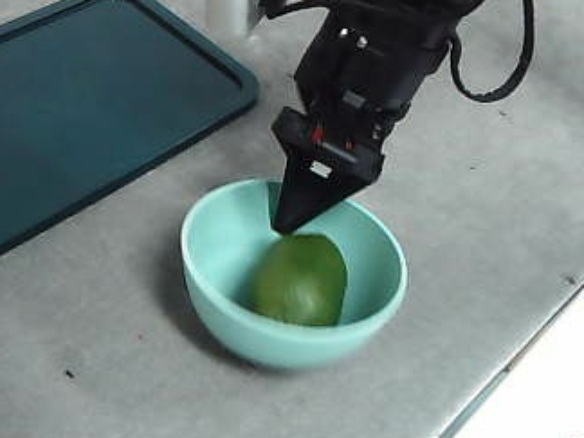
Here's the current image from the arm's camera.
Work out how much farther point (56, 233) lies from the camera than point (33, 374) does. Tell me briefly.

Estimated 6.5 centimetres.

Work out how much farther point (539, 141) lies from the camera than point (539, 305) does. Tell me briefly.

Estimated 11.1 centimetres.

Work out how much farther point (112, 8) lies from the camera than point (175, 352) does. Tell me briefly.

Estimated 18.7 centimetres.

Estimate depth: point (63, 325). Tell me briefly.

43.2 centimetres from the camera.

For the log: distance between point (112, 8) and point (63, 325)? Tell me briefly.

About 28.7 centimetres, straight-line.

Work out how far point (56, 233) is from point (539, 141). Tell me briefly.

Roughly 36.0 centimetres in a straight line.

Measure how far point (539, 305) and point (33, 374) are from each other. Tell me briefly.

About 30.4 centimetres, straight-line.

